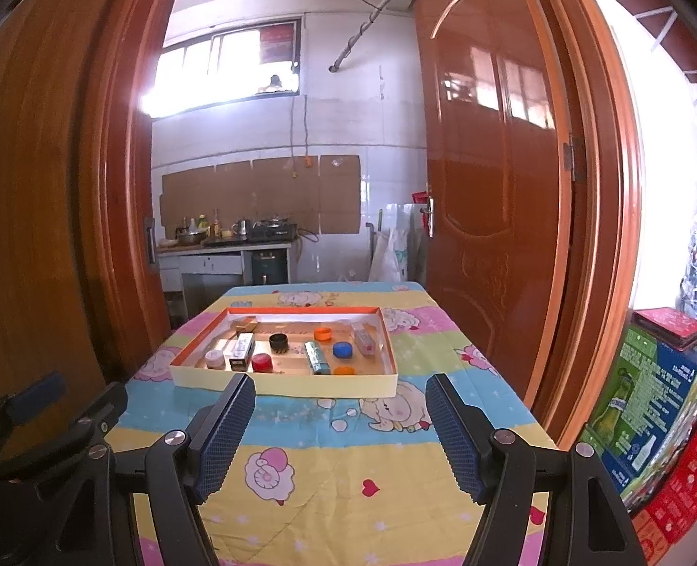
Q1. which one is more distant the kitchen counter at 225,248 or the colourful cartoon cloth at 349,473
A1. The kitchen counter

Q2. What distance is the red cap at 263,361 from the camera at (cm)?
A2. 38.7 cm

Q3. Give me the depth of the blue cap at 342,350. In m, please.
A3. 0.422 m

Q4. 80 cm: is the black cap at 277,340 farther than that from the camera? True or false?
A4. False

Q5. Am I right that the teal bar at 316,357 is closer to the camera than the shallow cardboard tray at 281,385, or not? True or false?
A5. False

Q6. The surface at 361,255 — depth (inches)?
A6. 95.9 in

